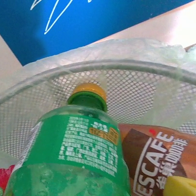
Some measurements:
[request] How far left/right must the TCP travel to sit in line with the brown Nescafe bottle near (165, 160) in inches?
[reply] 2.0 right
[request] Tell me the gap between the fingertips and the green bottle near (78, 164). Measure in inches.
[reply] 0.6
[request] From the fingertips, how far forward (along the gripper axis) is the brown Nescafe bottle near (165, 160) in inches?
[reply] 0.6
